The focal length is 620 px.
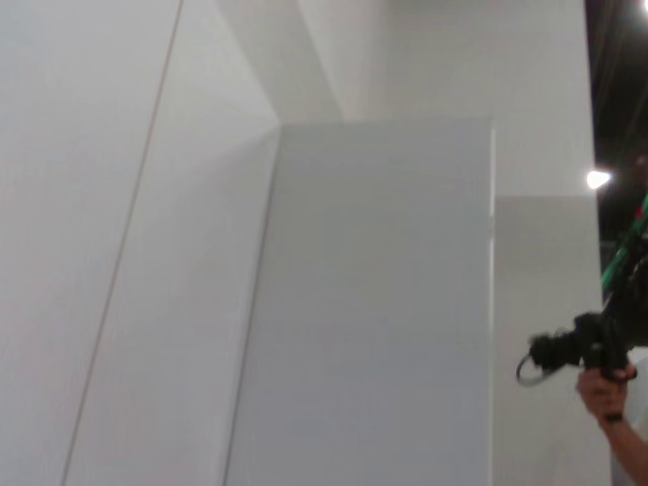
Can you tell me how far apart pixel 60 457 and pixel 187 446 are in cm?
26.3

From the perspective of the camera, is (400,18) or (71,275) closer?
(71,275)

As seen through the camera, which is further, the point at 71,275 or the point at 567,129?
the point at 567,129

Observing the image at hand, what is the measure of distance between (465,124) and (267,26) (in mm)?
424

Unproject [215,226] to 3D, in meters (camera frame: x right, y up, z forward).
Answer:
(-0.150, 0.029, 0.907)

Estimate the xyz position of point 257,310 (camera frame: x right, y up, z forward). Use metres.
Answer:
(-0.100, -0.108, 1.032)

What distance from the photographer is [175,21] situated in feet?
2.598

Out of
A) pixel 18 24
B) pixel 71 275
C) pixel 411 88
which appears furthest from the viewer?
pixel 411 88

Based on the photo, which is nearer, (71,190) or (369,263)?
(71,190)

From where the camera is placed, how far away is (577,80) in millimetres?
2158

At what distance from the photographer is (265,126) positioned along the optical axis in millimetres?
1101

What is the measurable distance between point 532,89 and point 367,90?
0.594 m

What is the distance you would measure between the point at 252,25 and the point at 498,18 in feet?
5.059

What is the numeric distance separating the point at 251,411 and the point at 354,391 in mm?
167

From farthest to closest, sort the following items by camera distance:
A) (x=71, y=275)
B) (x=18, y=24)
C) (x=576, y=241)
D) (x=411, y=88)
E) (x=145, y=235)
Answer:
1. (x=411, y=88)
2. (x=576, y=241)
3. (x=145, y=235)
4. (x=71, y=275)
5. (x=18, y=24)

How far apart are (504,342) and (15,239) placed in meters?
1.622

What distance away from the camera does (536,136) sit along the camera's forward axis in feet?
6.961

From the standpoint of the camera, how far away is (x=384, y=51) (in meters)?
2.397

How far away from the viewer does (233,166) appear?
969mm

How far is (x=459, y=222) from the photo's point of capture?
1023 mm

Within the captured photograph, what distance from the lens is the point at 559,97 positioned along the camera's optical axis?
2154mm

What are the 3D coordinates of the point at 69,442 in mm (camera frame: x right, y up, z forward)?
(-241, -191, 605)

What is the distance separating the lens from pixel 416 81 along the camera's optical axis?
91.75 inches
